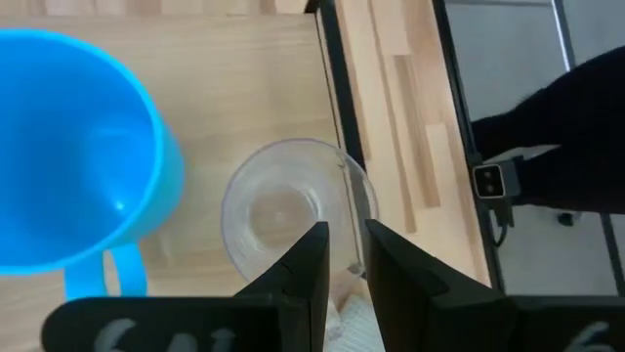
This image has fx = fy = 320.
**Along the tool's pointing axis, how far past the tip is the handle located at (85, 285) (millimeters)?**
About 6 millimeters.

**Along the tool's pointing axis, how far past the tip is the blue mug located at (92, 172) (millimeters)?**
About 92 millimeters.

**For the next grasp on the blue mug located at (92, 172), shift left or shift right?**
Left.

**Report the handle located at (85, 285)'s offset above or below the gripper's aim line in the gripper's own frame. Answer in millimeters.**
27 millimeters down.

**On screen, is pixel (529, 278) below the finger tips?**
Yes.

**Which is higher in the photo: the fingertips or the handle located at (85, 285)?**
The fingertips.

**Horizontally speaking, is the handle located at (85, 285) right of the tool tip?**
No.

